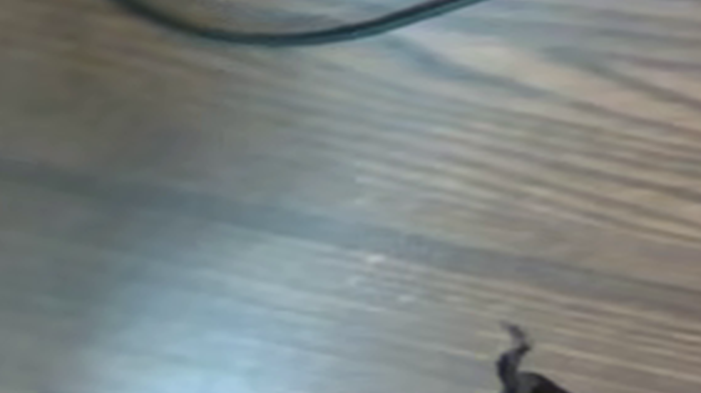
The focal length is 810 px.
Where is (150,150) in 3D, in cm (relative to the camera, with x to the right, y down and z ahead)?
(-6.9, -1.6, 27.2)

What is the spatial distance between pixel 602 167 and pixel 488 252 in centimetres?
4.8

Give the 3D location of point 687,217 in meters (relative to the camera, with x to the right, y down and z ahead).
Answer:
(0.114, 0.006, 0.307)

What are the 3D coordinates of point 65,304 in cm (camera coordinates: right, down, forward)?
(-10.4, 4.0, 28.8)

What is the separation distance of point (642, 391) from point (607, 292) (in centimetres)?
4.4

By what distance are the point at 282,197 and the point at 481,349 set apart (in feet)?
0.309

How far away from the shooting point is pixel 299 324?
11.90 inches

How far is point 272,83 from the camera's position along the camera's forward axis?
0.270 meters

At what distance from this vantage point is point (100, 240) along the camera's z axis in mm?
281

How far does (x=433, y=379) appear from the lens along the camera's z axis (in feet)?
1.040

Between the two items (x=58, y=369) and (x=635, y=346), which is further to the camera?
(x=635, y=346)

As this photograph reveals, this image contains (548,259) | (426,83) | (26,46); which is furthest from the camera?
(548,259)

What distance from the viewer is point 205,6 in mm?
258

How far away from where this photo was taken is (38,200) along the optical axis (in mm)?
273

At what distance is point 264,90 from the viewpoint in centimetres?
27.1

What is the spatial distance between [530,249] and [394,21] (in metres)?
0.096

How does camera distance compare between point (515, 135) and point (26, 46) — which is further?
point (515, 135)

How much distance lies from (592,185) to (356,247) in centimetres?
8.3

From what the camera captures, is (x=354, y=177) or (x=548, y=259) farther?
(x=548, y=259)

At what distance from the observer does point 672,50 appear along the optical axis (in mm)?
285

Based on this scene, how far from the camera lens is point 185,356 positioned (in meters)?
0.301

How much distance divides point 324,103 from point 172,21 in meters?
0.058

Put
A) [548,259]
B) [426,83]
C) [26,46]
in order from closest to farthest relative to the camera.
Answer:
[26,46], [426,83], [548,259]
